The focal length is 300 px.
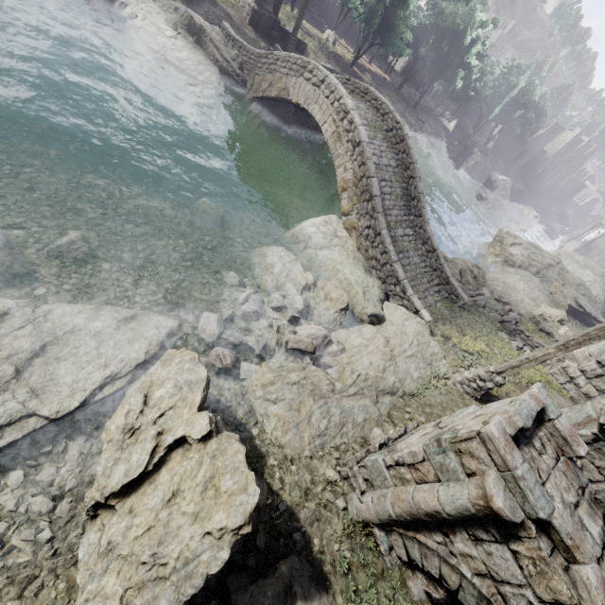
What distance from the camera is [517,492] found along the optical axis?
379 centimetres

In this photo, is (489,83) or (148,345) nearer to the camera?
(148,345)

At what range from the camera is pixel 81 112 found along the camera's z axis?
1178 cm

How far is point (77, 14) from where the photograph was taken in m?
13.9

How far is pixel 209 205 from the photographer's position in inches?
456

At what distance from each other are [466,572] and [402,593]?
1.41 m

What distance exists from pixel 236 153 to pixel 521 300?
1811cm

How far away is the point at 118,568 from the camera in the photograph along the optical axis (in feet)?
11.1

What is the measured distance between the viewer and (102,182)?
1028 centimetres

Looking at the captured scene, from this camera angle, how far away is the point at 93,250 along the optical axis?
8156 mm

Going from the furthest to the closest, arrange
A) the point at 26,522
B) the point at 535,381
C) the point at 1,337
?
the point at 535,381 → the point at 1,337 → the point at 26,522

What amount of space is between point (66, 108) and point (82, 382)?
11.6m

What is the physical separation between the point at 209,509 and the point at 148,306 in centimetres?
564

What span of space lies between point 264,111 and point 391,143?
7.42 metres

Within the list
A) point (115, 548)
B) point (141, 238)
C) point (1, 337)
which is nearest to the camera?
point (115, 548)

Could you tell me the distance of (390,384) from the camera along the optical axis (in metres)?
8.98

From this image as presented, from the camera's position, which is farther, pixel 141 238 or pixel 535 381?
pixel 535 381

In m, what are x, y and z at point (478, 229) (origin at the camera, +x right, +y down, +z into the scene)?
(16.93, -7.03, 29.05)

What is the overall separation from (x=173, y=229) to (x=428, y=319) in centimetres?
986

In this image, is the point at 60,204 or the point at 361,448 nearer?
the point at 361,448

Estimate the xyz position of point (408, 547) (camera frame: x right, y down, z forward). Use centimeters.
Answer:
(183, 421, 519)

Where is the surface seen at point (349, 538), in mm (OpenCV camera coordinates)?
(862, 4346, 5574)

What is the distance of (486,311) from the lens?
15.5m
